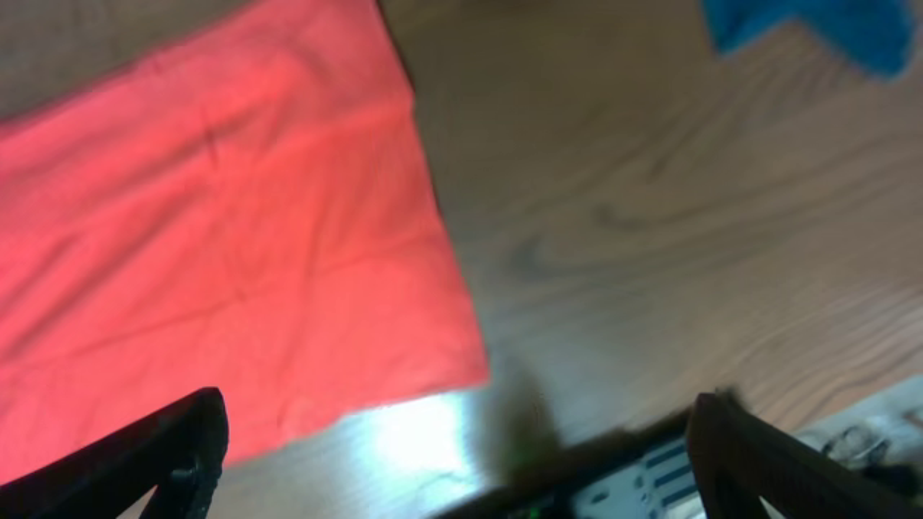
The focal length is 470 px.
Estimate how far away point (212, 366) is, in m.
0.367
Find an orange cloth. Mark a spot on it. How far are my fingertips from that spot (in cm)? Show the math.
Where the fingertips would meet: pixel (456, 429), depth ≈ 9.5 cm
Orange cloth: pixel (225, 253), depth ≈ 35.5 cm
Forward = object depth - fingertip depth = 35.5 - 9.5 = 26.0 cm
Right of the fingertips ≈ -17.6 cm
Down from the fingertips ≈ -3.8 cm
Distance = sqrt(forward^2 + right^2 + down^2) = sqrt(26.0^2 + (-17.6)^2 + (-3.8)^2) = 31.6 cm
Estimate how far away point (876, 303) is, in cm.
40.5
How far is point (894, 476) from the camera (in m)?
0.432
